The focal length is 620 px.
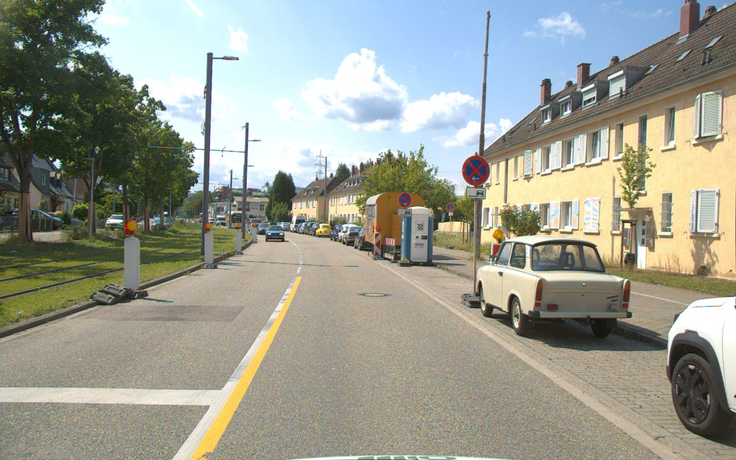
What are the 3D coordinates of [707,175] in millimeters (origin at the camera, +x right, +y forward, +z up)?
(10703, 19872, 1561)

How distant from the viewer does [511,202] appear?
1507 inches

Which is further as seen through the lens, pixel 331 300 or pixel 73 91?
pixel 73 91

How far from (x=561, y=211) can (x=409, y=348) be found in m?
24.7

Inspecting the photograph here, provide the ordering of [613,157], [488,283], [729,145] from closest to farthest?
[488,283] < [729,145] < [613,157]

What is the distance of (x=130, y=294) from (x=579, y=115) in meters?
23.8

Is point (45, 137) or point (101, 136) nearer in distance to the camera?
point (45, 137)

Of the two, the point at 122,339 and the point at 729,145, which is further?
the point at 729,145

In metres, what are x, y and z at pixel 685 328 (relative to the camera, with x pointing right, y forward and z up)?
(2.52, 5.00, -0.79)

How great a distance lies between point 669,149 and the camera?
21968 millimetres

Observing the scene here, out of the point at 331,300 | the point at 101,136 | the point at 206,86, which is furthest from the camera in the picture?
the point at 101,136

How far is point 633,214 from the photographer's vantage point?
24.2 metres

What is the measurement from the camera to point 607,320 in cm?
904

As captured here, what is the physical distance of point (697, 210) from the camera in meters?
20.1

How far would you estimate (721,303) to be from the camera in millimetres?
4708

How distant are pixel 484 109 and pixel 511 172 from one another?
35.6ft

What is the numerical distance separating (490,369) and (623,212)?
20.2m

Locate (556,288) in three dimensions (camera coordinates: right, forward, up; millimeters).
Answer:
(2489, 8468, -805)

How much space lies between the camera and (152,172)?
60.3 m

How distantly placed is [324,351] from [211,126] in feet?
71.1

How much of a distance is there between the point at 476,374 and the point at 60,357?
4.70 m

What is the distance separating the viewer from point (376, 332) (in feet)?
29.8

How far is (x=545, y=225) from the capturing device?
3332cm
